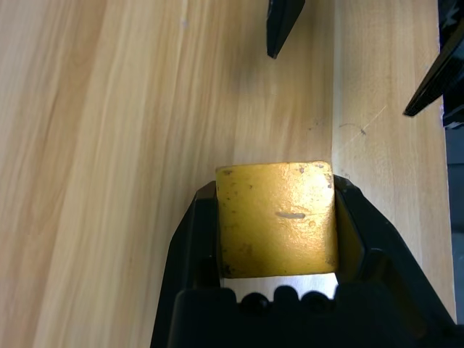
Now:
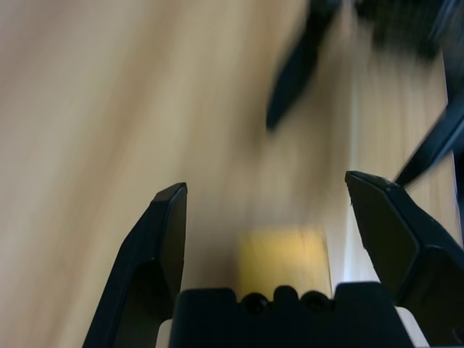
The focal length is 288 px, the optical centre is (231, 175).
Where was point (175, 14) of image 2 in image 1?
out of view
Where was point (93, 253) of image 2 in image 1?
[69, 199]
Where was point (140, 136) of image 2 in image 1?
[99, 63]
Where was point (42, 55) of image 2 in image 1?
out of view
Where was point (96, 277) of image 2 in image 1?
[76, 223]
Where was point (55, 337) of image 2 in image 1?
[45, 285]
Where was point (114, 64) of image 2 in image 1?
out of view
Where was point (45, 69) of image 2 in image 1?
out of view
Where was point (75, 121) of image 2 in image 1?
[15, 50]
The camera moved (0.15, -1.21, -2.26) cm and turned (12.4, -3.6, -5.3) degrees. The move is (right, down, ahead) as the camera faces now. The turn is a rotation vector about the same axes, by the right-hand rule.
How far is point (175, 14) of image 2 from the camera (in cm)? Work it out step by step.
In image 1: out of view, so can't triangulate
Depth by eye ≈ 38.4 cm
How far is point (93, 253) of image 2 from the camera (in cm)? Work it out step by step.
In image 1: (69, 199)
Lens distortion: small
With the camera's turn undone = (69, 199) rotated by (-12.4, 3.6, 5.3) degrees = (82, 247)
Parallax in x = 82 − 93 = -11 px
Pixels from centre = 82 − 231 = -149 px
Depth = (focal length × move right − pixels from centre × move ahead) / parallax = (288 × 0.15 − (-149) × (-2.26)) / (-11) = (43.2 − 336.74) / (-11) = -293.54 / (-11) = 26.7 cm
